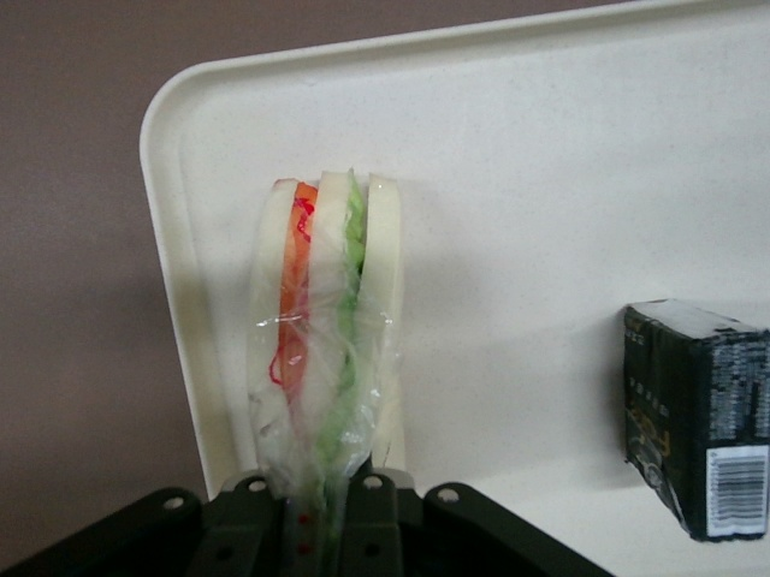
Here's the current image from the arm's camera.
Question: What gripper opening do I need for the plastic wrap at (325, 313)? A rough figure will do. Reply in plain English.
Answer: Edge to edge, the plastic wrap at (325, 313) spans 0.05 metres.

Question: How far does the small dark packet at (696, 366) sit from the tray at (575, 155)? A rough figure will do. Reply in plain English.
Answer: The Euclidean distance from the tray at (575, 155) to the small dark packet at (696, 366) measures 0.09 metres.

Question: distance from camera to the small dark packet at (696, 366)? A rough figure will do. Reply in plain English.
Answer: Relative to the camera, the small dark packet at (696, 366) sits at a depth of 0.15 metres.

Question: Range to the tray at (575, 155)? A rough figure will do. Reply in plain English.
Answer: The image puts the tray at (575, 155) at a depth of 0.19 metres.

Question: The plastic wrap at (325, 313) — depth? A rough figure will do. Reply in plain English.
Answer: The plastic wrap at (325, 313) appears at a camera distance of 0.14 metres.

